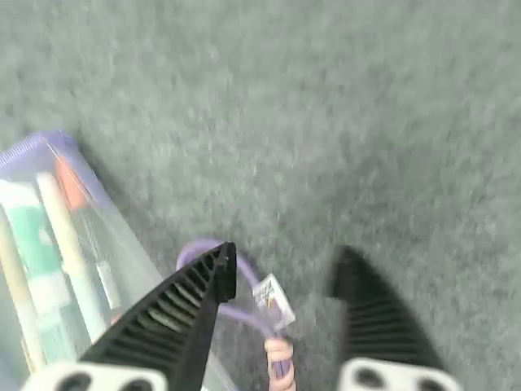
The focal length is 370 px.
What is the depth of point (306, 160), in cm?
25.5
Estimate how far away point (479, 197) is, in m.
0.250
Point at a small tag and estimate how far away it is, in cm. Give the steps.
Position in the image: (270, 297)
Endpoints: (261, 282), (286, 326)
Apparent size = √((286 − 261)² + (326 − 282)²) = 51 px
Real size ≈ 3.1 cm
Depth = focal length × real size / apparent size = 370 × 3.1 / 51 = 22.5 cm
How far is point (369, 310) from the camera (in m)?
0.094
